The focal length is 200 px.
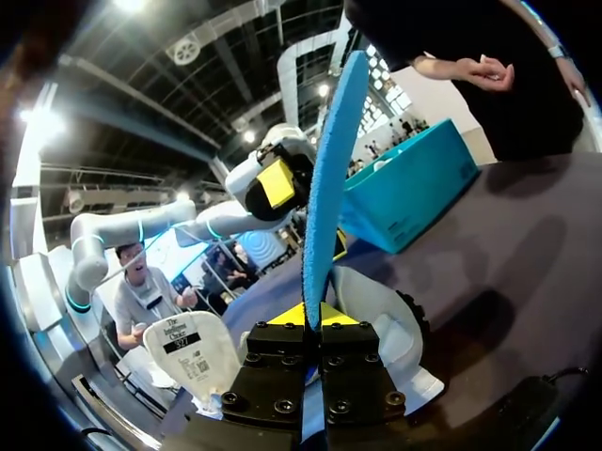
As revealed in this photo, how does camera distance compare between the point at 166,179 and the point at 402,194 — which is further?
the point at 166,179

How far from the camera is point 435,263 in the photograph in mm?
229

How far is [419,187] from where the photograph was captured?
0.311 metres

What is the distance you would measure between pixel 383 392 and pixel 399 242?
0.987ft

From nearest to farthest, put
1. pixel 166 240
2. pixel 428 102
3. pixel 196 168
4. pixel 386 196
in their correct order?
pixel 386 196
pixel 166 240
pixel 428 102
pixel 196 168

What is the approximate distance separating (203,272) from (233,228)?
3.480 m

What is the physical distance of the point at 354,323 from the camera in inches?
3.45

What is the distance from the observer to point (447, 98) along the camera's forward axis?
3445mm

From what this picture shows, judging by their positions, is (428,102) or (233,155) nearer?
(428,102)

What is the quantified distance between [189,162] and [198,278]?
447.1 cm

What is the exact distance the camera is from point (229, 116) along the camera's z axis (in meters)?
5.165

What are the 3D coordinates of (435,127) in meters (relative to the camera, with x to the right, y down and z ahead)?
(0.243, -0.207, 0.301)

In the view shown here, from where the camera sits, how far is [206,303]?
111.15 inches

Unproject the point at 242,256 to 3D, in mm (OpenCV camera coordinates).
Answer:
(-1577, 570, 4122)

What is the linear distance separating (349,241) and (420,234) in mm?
258

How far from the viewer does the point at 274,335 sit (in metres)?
0.077

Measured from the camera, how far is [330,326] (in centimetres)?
8.5

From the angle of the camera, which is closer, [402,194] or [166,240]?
[402,194]

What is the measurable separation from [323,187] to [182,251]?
231.4cm

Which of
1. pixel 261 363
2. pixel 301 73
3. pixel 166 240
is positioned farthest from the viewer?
pixel 301 73

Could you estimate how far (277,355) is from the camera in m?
0.072

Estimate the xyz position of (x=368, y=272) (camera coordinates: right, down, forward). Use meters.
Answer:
(0.098, 0.074, 0.344)

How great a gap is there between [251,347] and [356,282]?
0.221 feet
